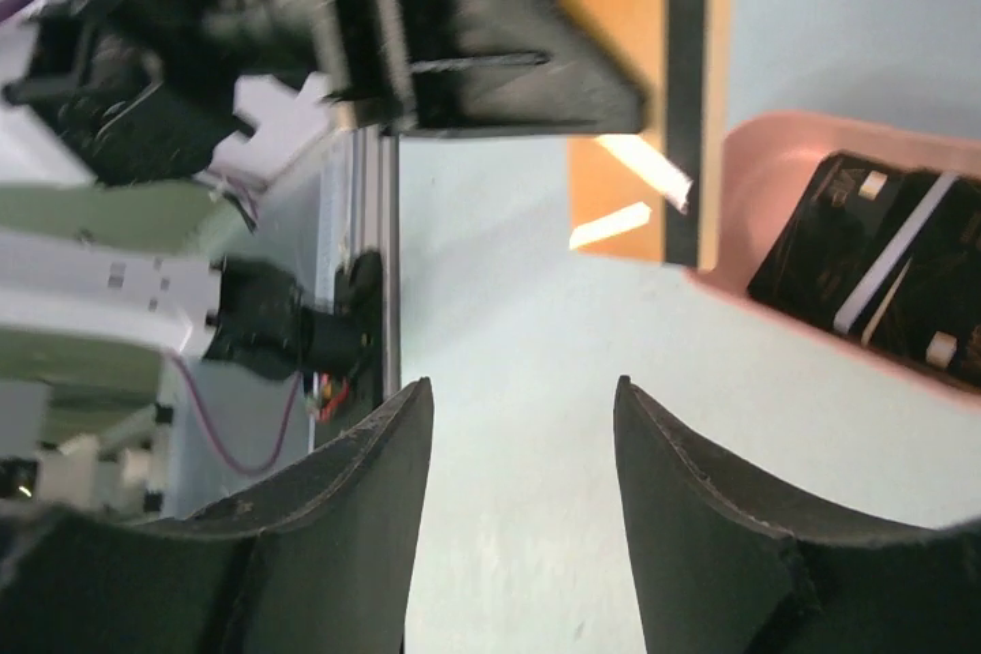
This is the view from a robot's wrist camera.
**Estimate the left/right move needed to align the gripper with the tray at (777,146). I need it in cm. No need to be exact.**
14 cm to the right

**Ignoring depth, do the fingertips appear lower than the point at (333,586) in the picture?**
no

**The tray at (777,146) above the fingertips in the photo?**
yes

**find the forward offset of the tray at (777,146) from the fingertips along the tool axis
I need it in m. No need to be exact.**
0.20 m

